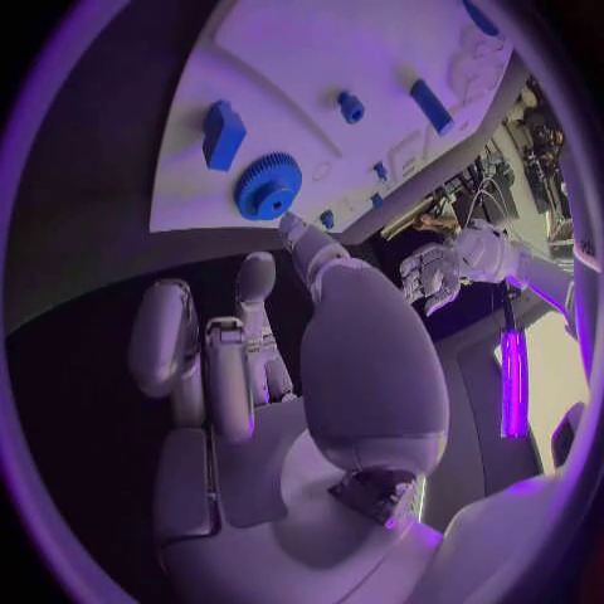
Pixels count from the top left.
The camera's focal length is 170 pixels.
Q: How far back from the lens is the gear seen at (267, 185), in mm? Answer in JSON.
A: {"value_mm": 121}
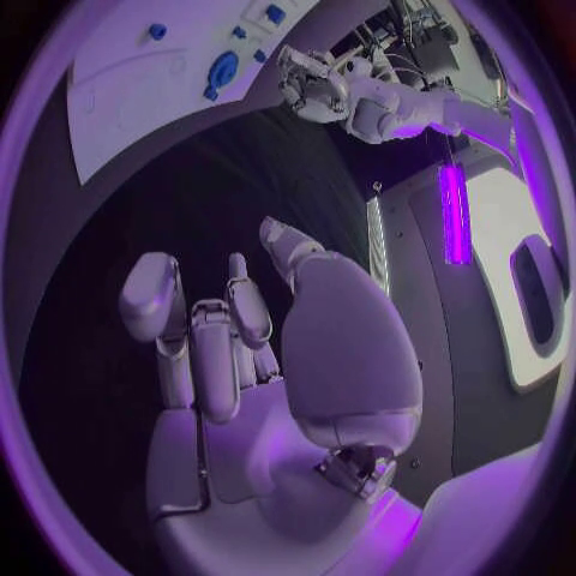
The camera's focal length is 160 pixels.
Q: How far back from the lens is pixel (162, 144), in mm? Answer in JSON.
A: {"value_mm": 204}
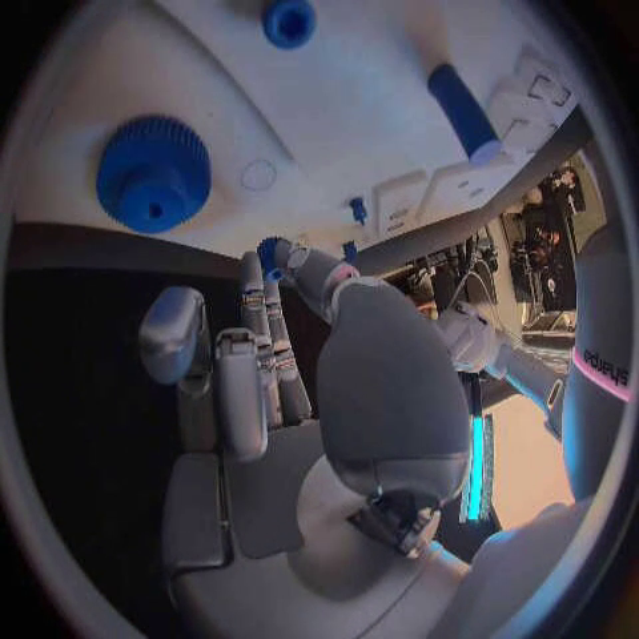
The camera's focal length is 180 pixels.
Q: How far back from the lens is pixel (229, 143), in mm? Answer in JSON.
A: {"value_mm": 71}
